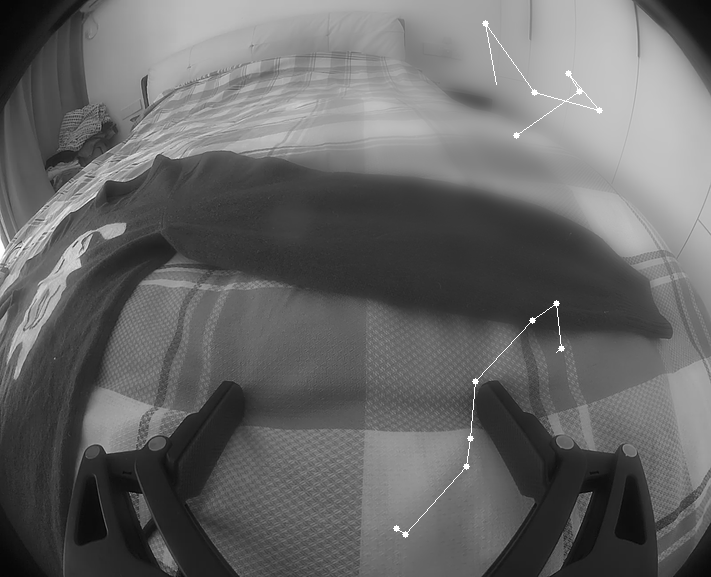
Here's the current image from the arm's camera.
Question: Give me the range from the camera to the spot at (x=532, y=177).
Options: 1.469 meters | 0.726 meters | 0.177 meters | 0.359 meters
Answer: 0.177 meters

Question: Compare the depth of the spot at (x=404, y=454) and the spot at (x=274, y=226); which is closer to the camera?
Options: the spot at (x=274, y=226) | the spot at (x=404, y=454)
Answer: the spot at (x=404, y=454)

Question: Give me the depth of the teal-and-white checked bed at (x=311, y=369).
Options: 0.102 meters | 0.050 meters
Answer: 0.102 meters

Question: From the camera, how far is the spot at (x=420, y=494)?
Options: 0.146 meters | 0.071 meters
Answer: 0.071 meters

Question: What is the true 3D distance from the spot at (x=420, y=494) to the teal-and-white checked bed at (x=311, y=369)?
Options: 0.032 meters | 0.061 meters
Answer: 0.061 meters

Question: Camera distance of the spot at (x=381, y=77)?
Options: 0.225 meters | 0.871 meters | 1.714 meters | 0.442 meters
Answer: 0.871 meters

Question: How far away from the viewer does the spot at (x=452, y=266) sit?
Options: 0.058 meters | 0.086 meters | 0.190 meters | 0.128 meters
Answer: 0.128 meters

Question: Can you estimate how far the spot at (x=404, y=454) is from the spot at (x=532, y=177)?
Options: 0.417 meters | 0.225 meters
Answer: 0.225 meters

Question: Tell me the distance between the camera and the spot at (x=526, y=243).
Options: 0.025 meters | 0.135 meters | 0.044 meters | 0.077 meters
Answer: 0.135 meters

